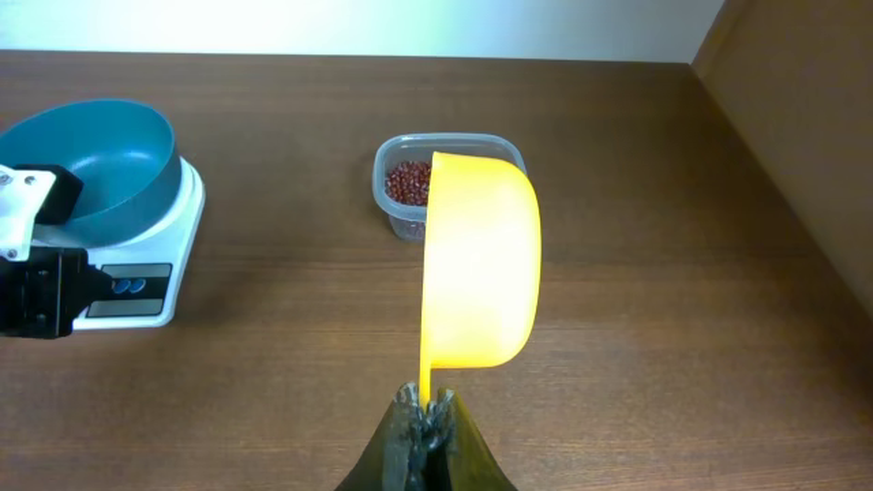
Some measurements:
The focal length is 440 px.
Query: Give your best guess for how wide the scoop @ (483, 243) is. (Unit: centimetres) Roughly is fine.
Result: A gripper closing on the scoop @ (483, 243) needs an opening of about 3 centimetres.
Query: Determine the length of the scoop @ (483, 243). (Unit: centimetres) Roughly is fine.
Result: The span of the scoop @ (483, 243) along its longest direction is 5 centimetres.
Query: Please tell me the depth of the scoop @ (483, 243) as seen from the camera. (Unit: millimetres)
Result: Seen from the camera, the scoop @ (483, 243) lies at a depth of 103 millimetres.
